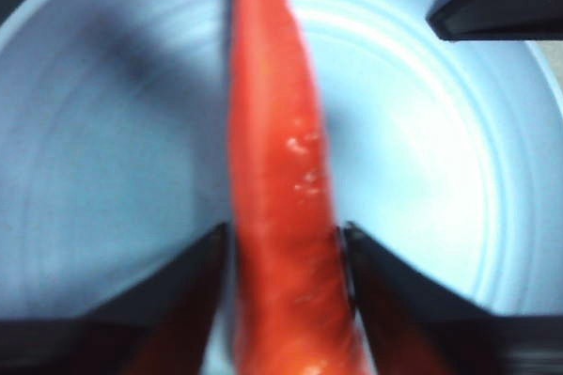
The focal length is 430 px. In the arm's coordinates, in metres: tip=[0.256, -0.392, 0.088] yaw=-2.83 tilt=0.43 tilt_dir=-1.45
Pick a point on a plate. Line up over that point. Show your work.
Plate: at (92, 160)
Where the gripper would land: (286, 236)
Offset right in the picture ≈ -0.062 m
Offset up in the picture ≈ 0.024 m
Picture right, in the arm's axes = (cos(yaw), sin(yaw)) = (cos(-2.83), sin(-2.83)) = (-0.952, -0.307)
Picture up, in the arm's axes = (-sin(yaw), cos(yaw)) = (0.307, -0.952)
Move = offset right · picture right + offset up · picture up = -0.062 · (-0.952, -0.307) + 0.024 · (0.307, -0.952) = (0.066, -0.004) m
Target = tip + move = (0.256, -0.392) + (0.066, -0.004) = (0.322, -0.396) m
Distance to move = √(0.066² + (-0.004)²) = 0.066 m
Already lined up (within 0.02 m)? 0.066 ≥ 0.02, so no
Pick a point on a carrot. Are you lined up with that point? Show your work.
Carrot: at (280, 169)
Where the gripper would land: (286, 236)
Offset right in the picture ≈ -0.002 m
Offset up in the picture ≈ 0.020 m
Picture right, in the arm's axes = (cos(yaw), sin(yaw)) = (cos(-2.83), sin(-2.83)) = (-0.952, -0.307)
Picture up, in the arm's axes = (-sin(yaw), cos(yaw)) = (0.307, -0.952)
Move = offset right · picture right + offset up · picture up = -0.002 · (-0.952, -0.307) + 0.020 · (0.307, -0.952) = (0.008, -0.018) m
Target = tip + move = (0.256, -0.392) + (0.008, -0.018) = (0.264, -0.410) m
Distance to move = √(0.008² + (-0.018)²) = 0.01970 m
Lined up (within 0.02 m)? 0.01970 < 0.02, so yes
